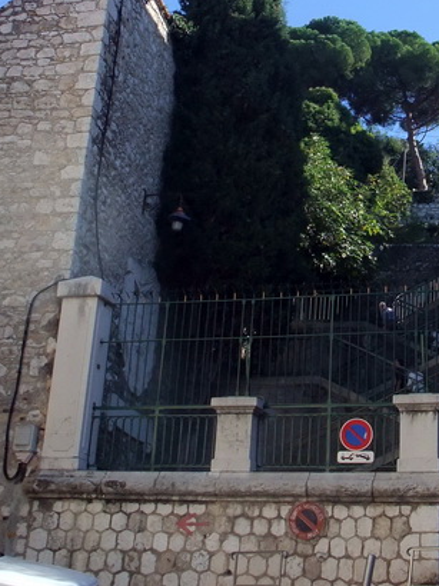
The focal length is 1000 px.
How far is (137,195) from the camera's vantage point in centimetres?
1678

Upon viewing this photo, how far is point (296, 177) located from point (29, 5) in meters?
5.71

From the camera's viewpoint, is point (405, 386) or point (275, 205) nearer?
point (405, 386)

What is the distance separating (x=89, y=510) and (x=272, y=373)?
328cm

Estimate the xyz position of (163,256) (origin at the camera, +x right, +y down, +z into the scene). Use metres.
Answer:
(-0.97, -0.66, 17.76)

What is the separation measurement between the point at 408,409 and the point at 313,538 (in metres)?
1.71

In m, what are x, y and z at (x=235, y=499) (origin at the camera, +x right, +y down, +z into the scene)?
(0.20, 2.27, 11.49)

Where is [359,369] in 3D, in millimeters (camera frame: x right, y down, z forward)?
(2194, 1180, 15668)

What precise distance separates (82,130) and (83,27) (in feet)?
5.80

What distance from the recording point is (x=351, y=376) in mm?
15734

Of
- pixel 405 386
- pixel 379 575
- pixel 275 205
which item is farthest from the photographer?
pixel 275 205

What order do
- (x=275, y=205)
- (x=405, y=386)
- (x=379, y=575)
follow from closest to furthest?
(x=379, y=575) → (x=405, y=386) → (x=275, y=205)

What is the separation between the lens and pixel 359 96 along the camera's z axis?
3832 cm

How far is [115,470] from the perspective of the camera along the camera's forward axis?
40.6ft

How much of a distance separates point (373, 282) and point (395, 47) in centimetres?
2079

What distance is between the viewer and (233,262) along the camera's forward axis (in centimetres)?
1751

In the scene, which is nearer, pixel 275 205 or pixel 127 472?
pixel 127 472

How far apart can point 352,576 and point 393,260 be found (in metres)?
13.9

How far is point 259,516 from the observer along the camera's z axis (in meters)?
11.4

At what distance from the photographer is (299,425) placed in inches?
478

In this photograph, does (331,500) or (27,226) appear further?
(27,226)

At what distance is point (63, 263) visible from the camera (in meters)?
14.0

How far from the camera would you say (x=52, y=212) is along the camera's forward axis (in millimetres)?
14358
